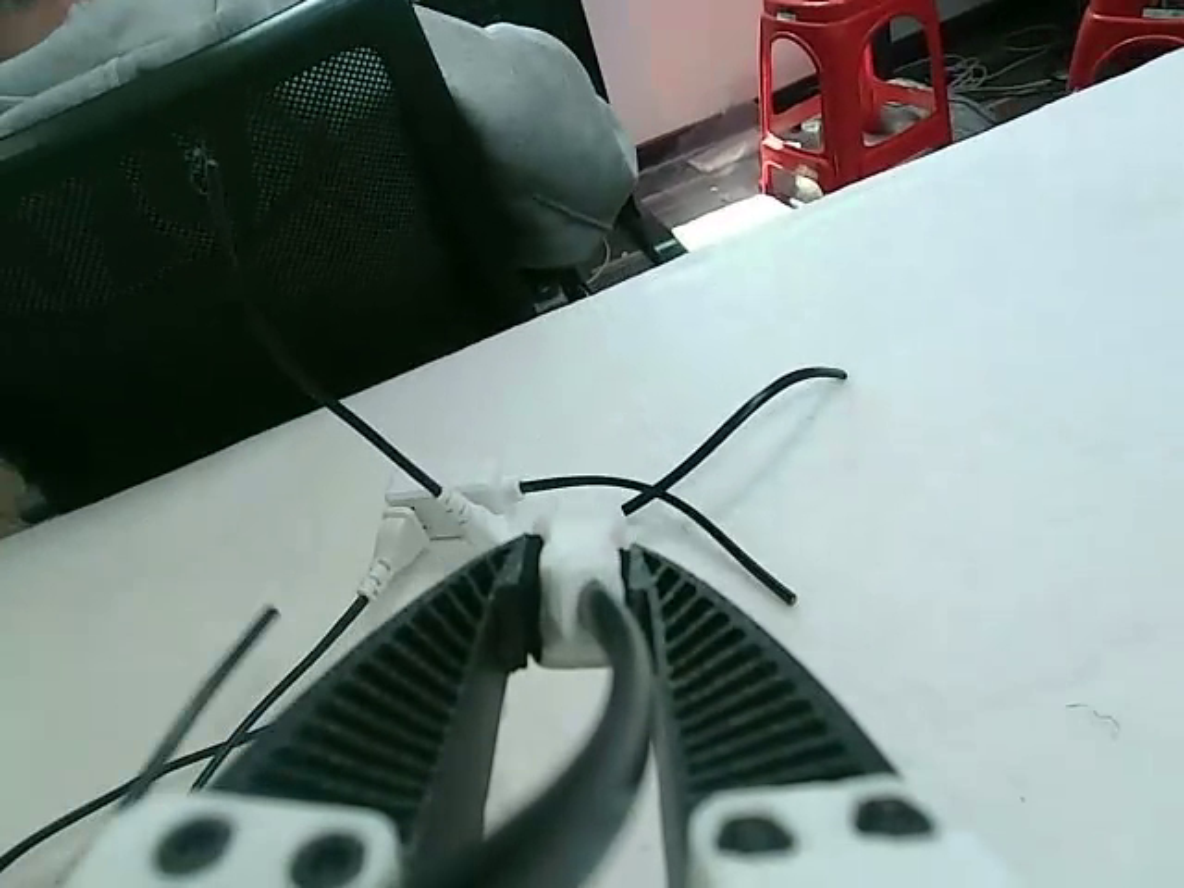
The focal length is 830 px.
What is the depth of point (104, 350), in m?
0.519
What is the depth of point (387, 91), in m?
0.498
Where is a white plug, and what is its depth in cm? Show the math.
Position in the image: (400, 541)
Opposite edges: (384, 591), (412, 510)
Apparent size = √((412 - 384)² + (591 - 510)²) = 86 px
True size ≈ 3.4 cm
Distance from the camera = focal length · true size / apparent size = 830 · 3.4 / 86 = 32.8 cm
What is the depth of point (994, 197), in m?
0.422
